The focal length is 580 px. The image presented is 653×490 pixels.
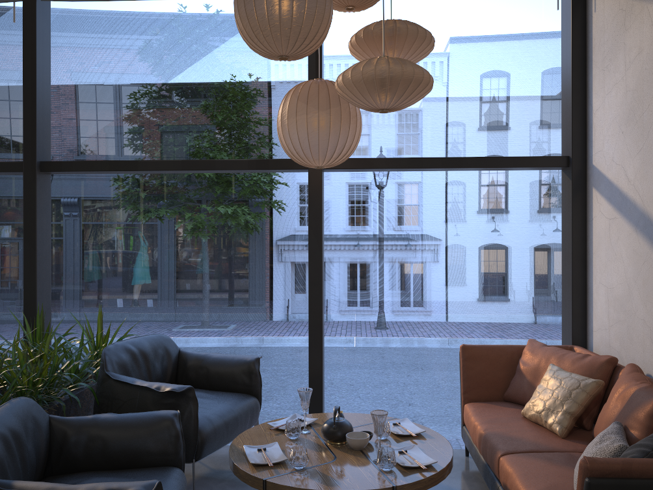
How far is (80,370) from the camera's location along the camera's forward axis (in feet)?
12.0

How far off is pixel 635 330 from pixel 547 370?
0.53 meters

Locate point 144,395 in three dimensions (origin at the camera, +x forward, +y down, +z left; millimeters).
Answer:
(3191, 832, 1010)

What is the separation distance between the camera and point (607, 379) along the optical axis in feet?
10.5

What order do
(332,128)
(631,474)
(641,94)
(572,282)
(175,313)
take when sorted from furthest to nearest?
(175,313) > (572,282) > (641,94) > (332,128) > (631,474)

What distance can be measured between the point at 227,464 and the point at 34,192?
92.9 inches

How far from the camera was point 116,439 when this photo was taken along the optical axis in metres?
2.73

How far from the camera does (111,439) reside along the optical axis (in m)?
2.72

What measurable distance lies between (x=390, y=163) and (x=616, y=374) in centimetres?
195

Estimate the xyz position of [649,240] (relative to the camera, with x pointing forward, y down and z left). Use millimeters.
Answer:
(3110, -25, -1741)

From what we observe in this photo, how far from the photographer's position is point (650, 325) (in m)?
3.10

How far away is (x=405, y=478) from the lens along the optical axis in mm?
2442

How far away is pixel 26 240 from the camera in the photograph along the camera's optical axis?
13.7 feet

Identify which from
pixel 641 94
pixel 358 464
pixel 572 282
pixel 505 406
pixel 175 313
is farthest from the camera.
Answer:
pixel 175 313

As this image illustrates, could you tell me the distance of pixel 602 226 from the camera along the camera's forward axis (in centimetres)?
370

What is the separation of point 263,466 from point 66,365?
1.80 meters

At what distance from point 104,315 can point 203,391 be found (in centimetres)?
111

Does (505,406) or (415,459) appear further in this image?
(505,406)

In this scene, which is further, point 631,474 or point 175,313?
point 175,313

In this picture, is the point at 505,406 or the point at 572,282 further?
the point at 572,282

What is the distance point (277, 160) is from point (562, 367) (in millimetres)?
2308

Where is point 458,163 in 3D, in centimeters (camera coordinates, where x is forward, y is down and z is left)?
(406, -57, -93)

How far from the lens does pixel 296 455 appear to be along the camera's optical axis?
2.53 m
